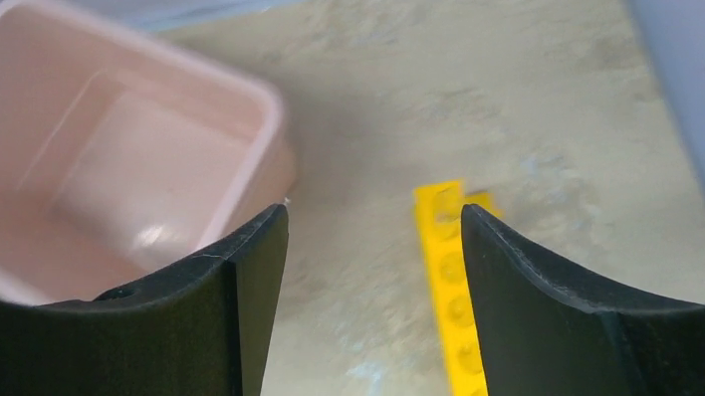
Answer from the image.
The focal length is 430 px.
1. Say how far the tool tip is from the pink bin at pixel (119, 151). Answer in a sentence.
The Euclidean distance from the gripper fingertips to the pink bin at pixel (119, 151) is 17.1 in.
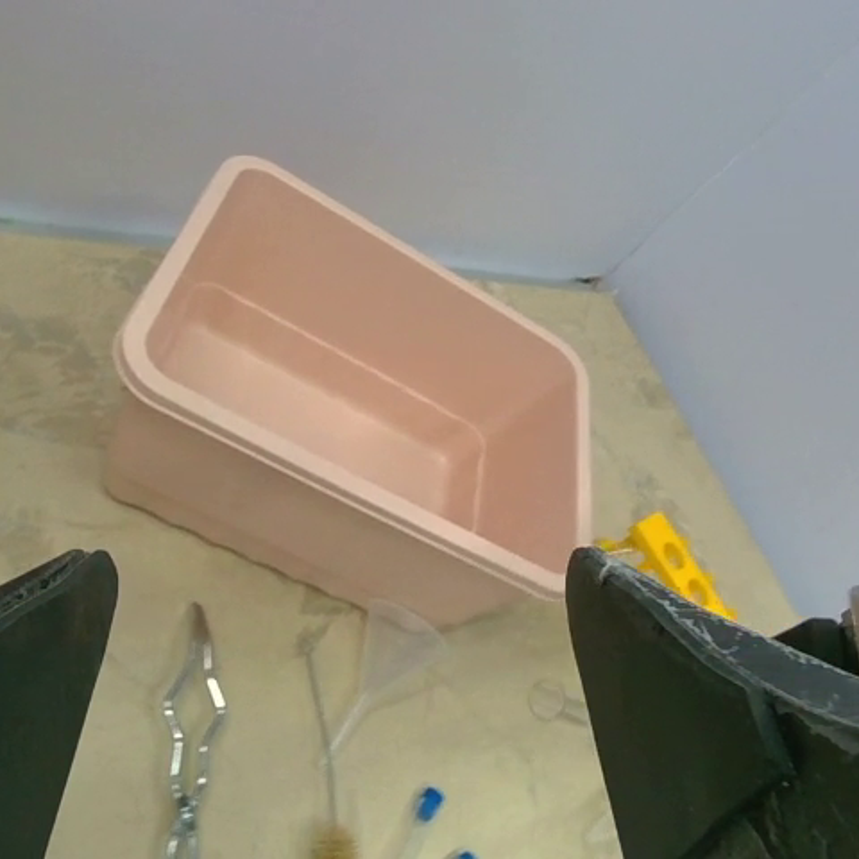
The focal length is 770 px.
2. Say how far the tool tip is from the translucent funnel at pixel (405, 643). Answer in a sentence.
The Euclidean distance from the gripper fingertips to the translucent funnel at pixel (405, 643) is 15.8 in.
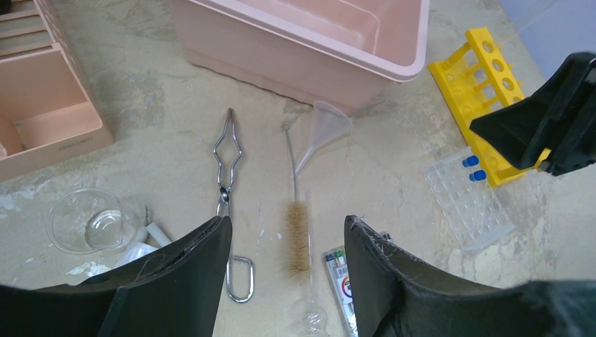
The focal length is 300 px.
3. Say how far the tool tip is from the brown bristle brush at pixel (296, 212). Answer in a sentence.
The Euclidean distance from the gripper fingertips to the brown bristle brush at pixel (296, 212) is 8.7 in.
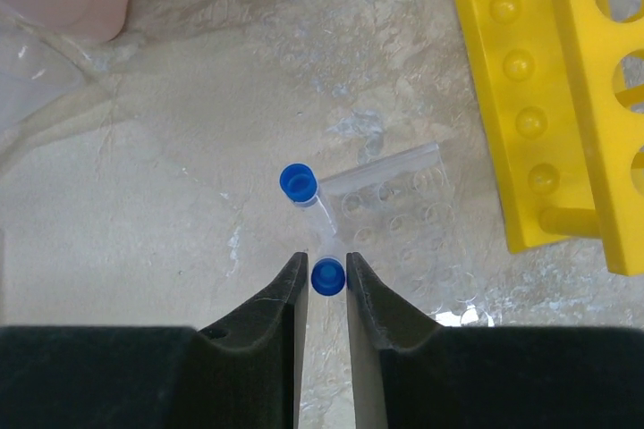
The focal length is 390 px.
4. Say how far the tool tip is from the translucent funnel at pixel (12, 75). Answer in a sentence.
The Euclidean distance from the gripper fingertips to the translucent funnel at pixel (12, 75) is 8.7 in.
